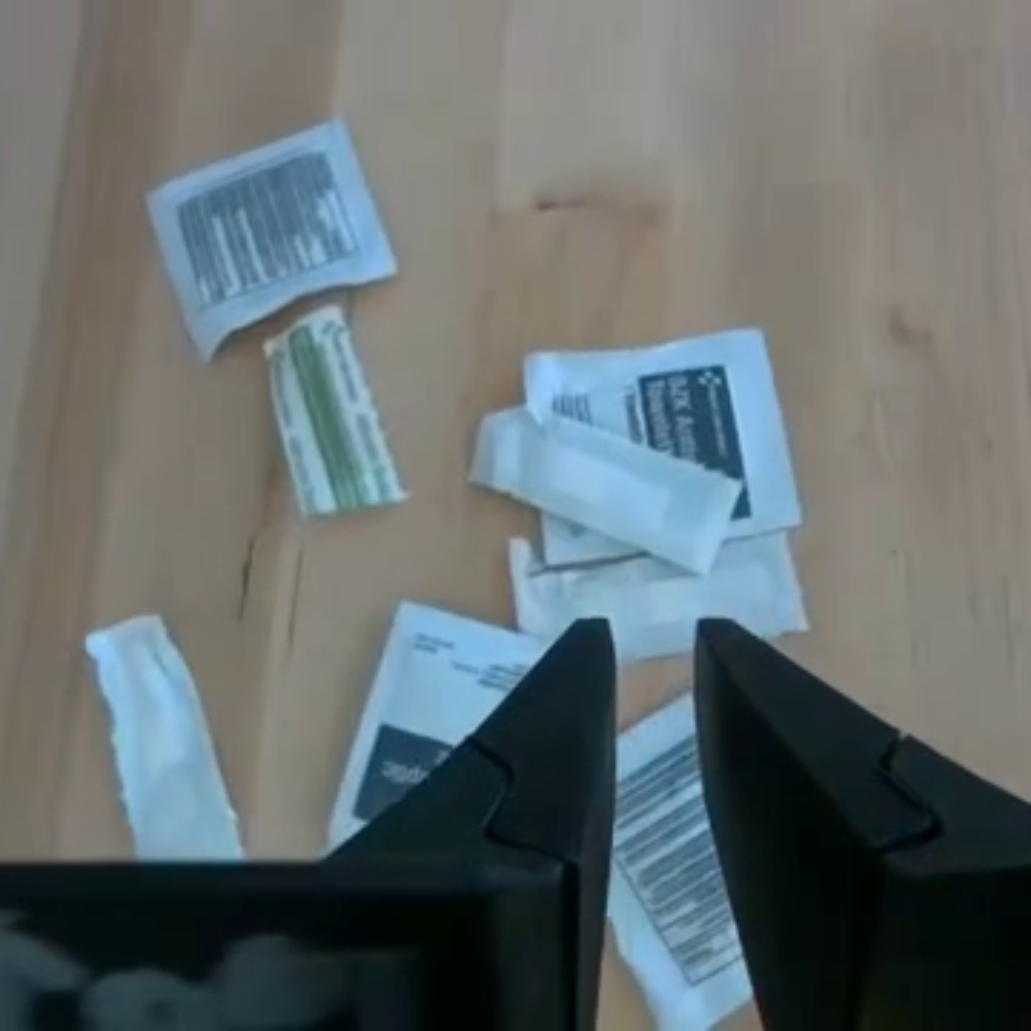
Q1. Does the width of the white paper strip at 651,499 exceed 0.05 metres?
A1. no

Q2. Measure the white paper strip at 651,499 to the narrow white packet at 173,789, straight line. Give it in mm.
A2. About 122 millimetres.

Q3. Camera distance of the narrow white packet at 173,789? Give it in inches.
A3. I'd estimate 8.0 inches.

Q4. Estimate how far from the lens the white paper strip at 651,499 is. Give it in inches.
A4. I'd estimate 8.2 inches.

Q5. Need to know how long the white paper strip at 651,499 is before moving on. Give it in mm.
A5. 61 millimetres or so.

